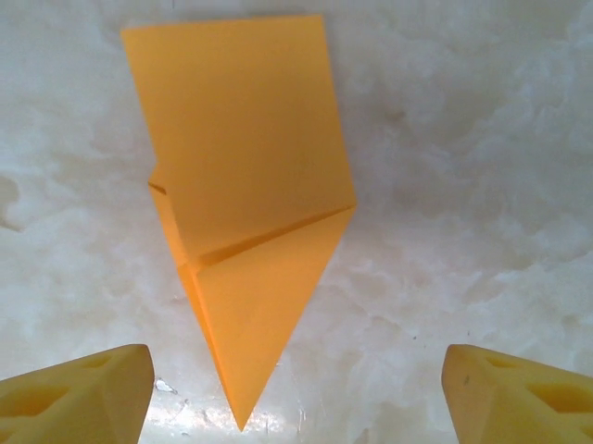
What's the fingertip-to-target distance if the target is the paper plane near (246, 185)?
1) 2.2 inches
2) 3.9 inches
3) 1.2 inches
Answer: 2
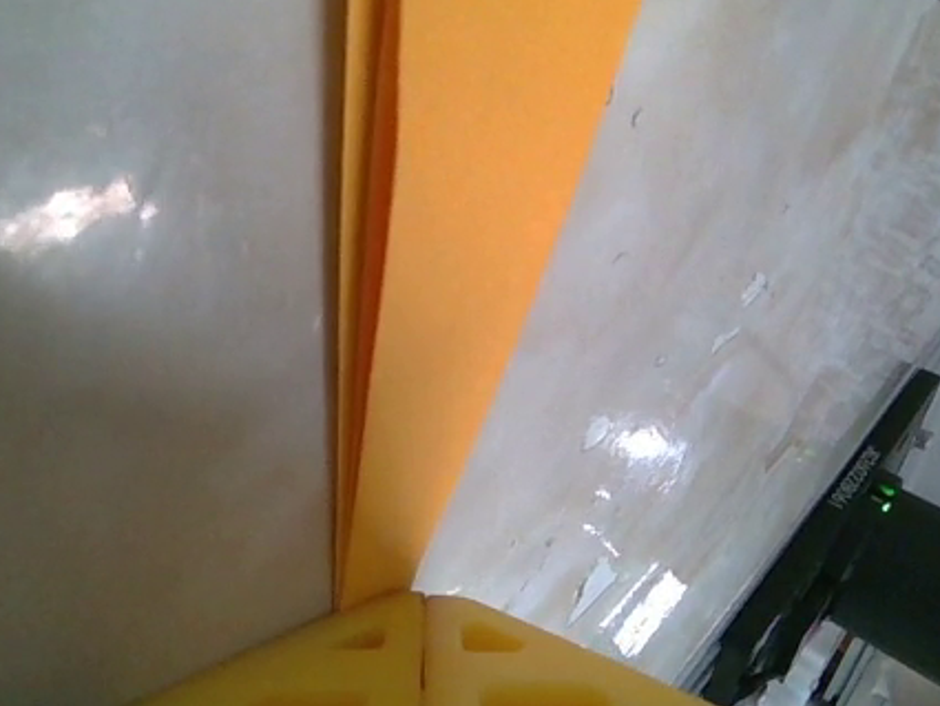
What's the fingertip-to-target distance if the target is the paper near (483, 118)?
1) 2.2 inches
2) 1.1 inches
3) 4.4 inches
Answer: 1
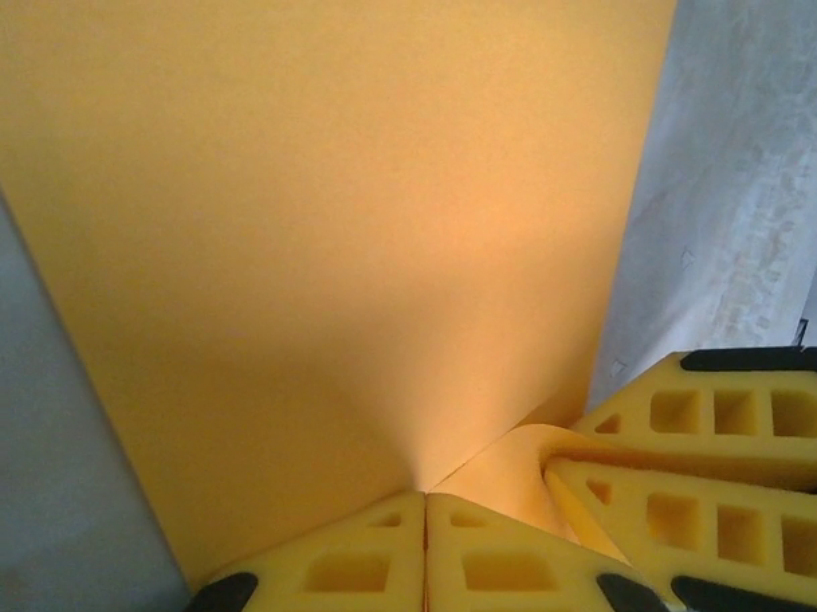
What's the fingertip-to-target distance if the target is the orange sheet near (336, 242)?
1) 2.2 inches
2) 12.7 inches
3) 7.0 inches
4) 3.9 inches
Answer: 1
